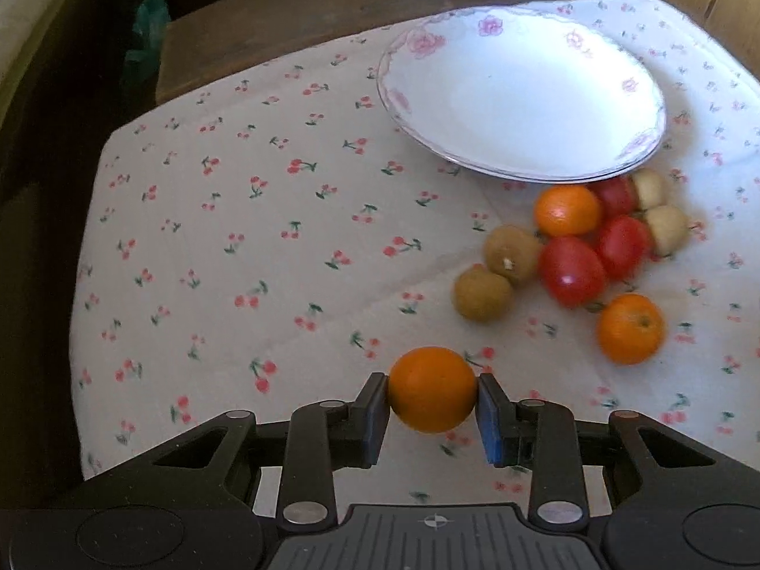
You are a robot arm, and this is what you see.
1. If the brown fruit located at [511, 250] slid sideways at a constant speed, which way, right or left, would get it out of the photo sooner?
right
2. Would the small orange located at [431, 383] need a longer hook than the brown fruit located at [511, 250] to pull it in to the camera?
no
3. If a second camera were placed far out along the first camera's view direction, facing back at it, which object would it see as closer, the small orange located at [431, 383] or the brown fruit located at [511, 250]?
the brown fruit
